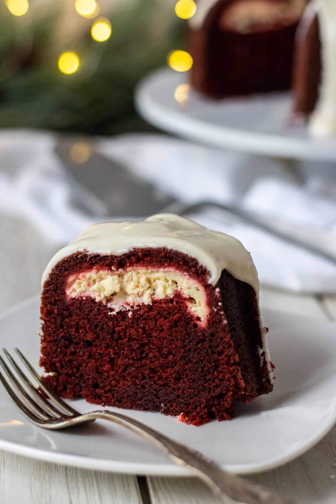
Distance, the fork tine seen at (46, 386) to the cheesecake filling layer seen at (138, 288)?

I'd say 5.3 cm.

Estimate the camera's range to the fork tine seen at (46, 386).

The fork tine seen at (46, 386) sits about 37.2 cm away.

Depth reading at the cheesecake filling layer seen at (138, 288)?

Maybe 36.3 cm.

